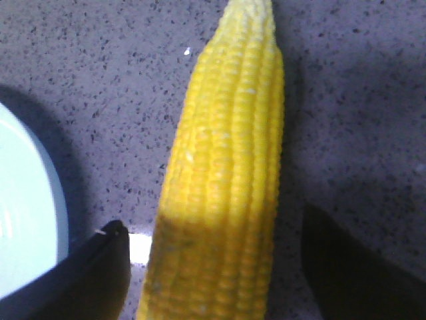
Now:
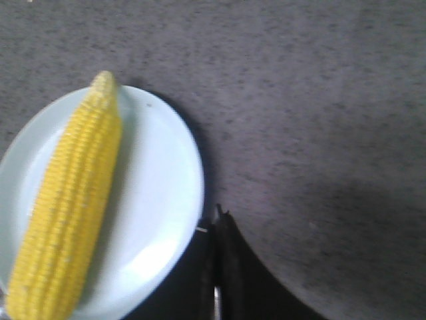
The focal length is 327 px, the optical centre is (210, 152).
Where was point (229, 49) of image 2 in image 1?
[87, 14]
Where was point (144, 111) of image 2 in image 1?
out of view
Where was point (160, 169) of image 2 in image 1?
[13, 190]
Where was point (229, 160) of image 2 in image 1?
[101, 166]
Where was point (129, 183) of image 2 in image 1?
out of view
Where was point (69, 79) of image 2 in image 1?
out of view
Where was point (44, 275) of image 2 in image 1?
out of view
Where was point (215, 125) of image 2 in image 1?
[79, 122]
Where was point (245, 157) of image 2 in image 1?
[119, 161]
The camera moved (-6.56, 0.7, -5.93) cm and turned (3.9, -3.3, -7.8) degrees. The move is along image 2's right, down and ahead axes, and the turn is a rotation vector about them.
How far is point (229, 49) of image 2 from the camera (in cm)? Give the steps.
In image 1: (87, 14)
Lens distortion: small
With the camera's turn undone = (87, 14) rotated by (-3.9, 3.3, 7.8) degrees = (128, 28)
Shift in x = 128 - 229 = -101 px
Pixels from centre = 128 - 210 = -82 px
Depth = (focal length * move right - pixels from centre * move ahead) / shift = (327 * (-6.56) - (-82) * (-5.93)) / (-101) = (-2145.12 - 486.26) / (-101) = -2631.38 / (-101) = 26.1 cm
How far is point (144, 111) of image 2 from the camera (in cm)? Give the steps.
In image 1: out of view, so can't triangulate
Depth by eye ≈ 26.4 cm
